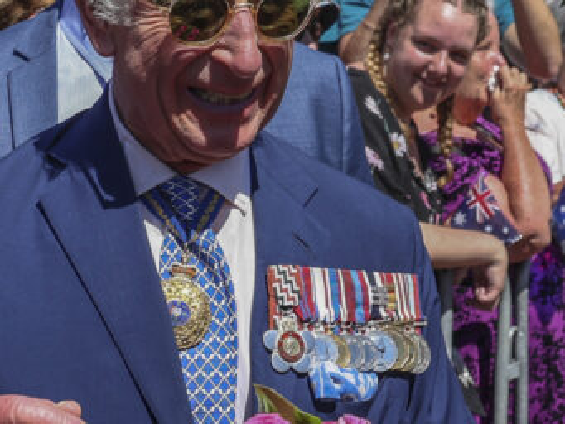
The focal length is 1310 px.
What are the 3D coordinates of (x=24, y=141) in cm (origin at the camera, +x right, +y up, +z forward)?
(-47, 13, 240)

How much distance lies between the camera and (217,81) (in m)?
2.07

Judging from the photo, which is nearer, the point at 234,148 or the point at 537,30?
the point at 234,148

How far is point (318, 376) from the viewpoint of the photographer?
208cm

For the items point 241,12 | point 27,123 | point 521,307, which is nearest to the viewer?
point 241,12

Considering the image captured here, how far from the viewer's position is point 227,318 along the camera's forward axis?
2125 mm

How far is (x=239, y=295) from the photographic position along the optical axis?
2.16 metres

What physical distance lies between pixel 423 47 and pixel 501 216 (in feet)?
1.94

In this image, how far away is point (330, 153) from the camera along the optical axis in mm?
2622

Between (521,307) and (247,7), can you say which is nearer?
(247,7)

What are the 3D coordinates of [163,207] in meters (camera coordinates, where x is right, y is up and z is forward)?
(-0.20, 0.01, 2.16)

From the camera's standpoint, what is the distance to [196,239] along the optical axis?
2.14 m

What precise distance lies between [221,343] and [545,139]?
117 inches

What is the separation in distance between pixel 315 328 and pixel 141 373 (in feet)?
0.97

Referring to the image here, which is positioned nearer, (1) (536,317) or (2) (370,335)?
(2) (370,335)

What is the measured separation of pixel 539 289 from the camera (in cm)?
454

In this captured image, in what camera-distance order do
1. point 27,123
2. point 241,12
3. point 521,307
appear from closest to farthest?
point 241,12 < point 27,123 < point 521,307

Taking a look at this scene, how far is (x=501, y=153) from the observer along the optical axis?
171 inches

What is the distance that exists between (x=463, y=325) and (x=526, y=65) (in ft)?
4.85

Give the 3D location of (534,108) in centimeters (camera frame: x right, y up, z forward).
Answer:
(95, 39, 492)

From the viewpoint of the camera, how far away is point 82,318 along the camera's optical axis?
200 centimetres

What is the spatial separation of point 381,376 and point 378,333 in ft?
0.23

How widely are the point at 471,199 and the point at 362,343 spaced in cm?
200
